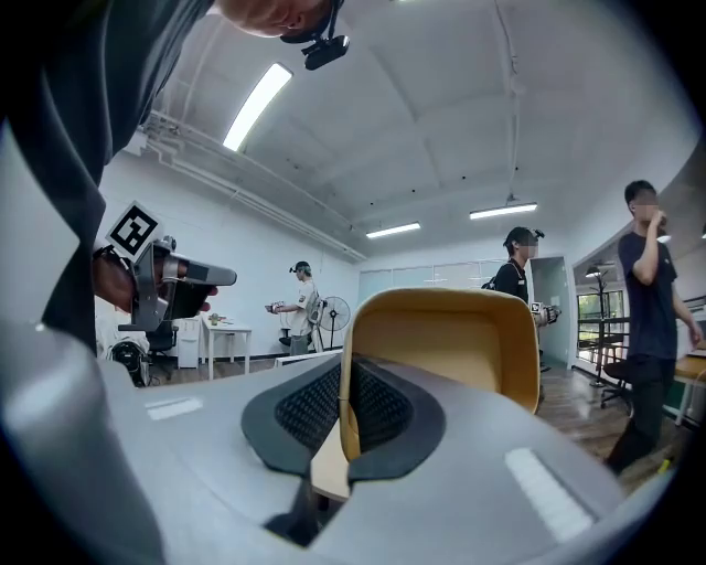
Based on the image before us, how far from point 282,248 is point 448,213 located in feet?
14.320

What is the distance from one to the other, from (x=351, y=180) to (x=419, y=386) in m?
4.101

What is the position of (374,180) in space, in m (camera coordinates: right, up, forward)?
(0.494, 2.199, 3.424)

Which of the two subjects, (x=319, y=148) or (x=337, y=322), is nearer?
(x=319, y=148)

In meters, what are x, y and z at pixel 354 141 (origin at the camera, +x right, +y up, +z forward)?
(0.036, 2.458, 2.510)

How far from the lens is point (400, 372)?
8.2 centimetres

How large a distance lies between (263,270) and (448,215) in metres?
4.888

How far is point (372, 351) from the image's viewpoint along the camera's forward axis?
124 mm

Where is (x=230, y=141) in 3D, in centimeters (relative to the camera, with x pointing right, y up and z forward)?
(-152.4, 168.9, 142.4)

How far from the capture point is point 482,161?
2.328 m

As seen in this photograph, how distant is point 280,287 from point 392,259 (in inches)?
130.31

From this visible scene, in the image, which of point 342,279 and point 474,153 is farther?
point 342,279

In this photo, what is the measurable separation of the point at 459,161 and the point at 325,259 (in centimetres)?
390.2

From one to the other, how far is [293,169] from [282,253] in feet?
6.254

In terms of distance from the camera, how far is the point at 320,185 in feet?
12.177

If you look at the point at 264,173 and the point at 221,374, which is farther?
the point at 264,173

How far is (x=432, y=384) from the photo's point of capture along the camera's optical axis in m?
0.068

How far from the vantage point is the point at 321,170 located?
322.6 centimetres

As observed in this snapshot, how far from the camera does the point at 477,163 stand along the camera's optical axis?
7.942 feet

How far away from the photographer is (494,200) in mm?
3097

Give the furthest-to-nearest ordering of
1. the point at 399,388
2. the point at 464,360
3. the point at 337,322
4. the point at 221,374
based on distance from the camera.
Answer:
1. the point at 337,322
2. the point at 221,374
3. the point at 464,360
4. the point at 399,388

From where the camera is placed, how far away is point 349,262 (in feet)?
17.235

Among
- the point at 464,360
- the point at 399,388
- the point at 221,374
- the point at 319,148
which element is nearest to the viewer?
the point at 399,388
